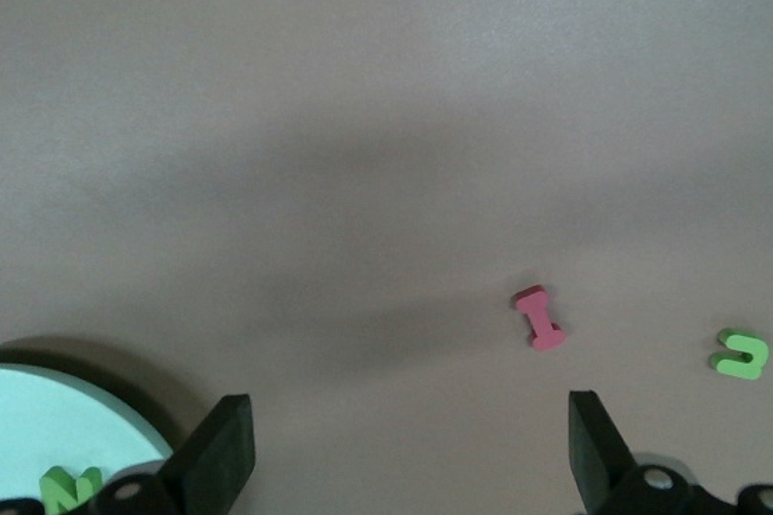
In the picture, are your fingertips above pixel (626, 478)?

Yes.

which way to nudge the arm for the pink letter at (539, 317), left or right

Right.

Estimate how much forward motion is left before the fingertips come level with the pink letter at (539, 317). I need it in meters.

0.110 m.

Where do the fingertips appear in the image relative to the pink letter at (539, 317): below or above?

Below.

